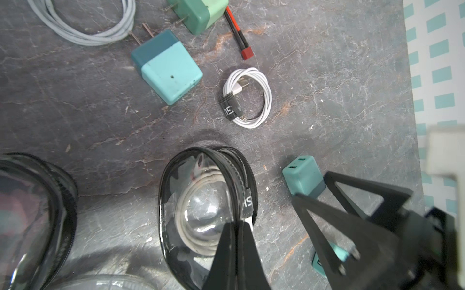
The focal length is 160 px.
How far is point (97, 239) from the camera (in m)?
0.131
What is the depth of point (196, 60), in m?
0.174
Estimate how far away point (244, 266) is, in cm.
6.3
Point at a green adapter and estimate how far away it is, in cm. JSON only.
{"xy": [199, 13], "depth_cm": 15.1}
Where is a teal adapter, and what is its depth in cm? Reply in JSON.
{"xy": [165, 64], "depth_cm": 13.5}
